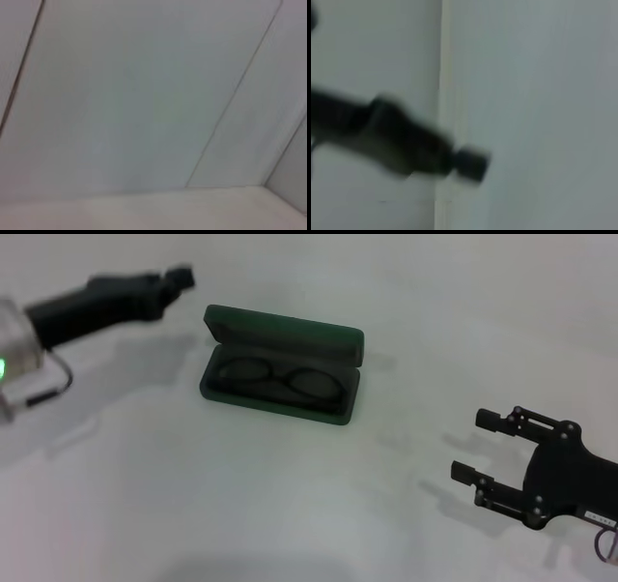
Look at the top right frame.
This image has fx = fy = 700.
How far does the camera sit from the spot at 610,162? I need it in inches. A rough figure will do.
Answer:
It's about 27 in away.
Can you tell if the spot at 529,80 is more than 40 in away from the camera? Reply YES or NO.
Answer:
NO
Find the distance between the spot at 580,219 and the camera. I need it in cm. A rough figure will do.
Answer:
73 cm from the camera.
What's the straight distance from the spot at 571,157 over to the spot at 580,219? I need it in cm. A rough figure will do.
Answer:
About 6 cm, straight-line.
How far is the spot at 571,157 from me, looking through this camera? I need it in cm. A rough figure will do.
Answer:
Looks like 74 cm.
